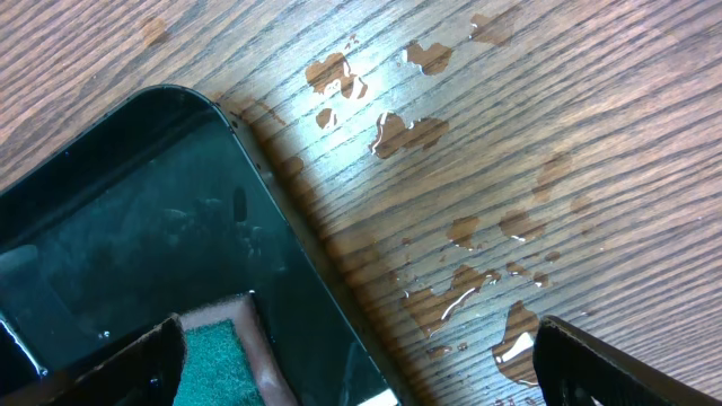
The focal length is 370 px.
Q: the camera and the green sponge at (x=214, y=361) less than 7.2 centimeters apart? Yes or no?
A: No
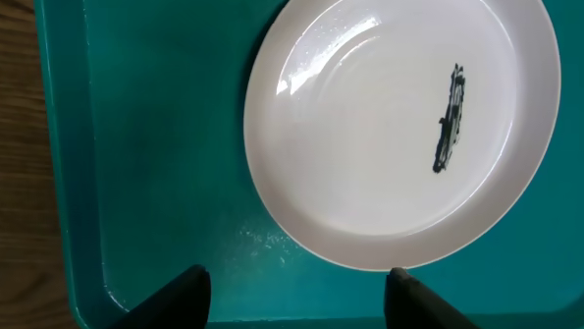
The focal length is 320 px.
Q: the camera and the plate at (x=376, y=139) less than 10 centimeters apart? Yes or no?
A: No
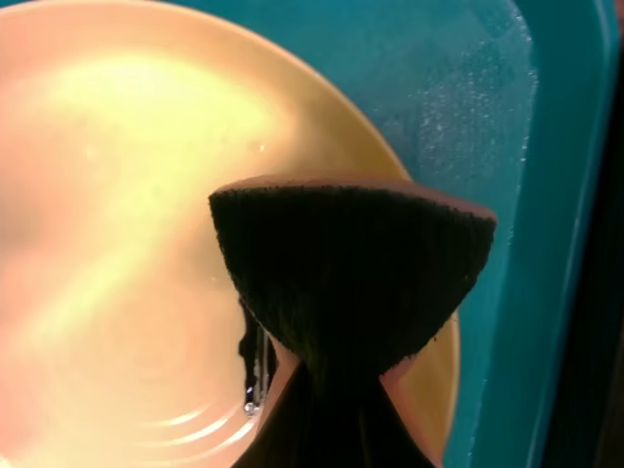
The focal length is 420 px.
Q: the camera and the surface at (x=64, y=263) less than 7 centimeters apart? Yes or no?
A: No
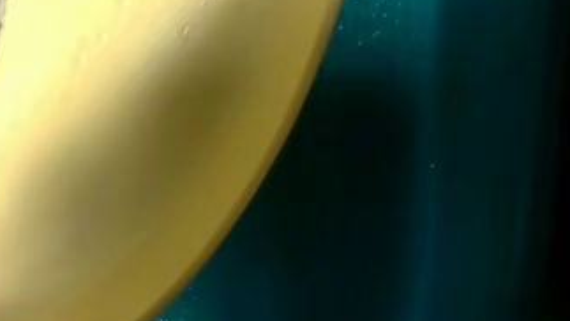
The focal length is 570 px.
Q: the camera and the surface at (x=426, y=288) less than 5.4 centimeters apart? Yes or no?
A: No
